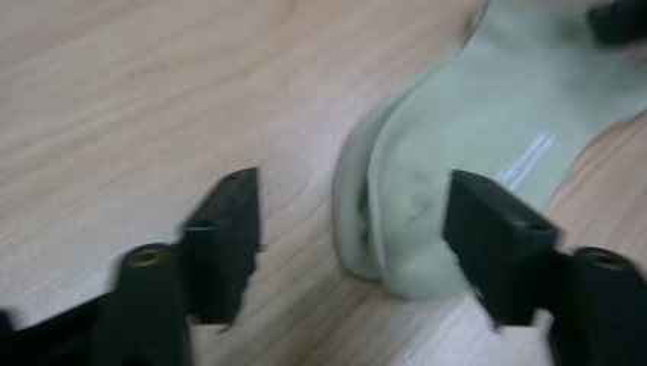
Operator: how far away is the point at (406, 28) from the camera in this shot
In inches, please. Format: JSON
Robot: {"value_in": 7.6}
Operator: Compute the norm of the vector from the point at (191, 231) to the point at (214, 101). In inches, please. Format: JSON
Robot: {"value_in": 4.2}
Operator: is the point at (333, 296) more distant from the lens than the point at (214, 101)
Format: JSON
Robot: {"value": false}
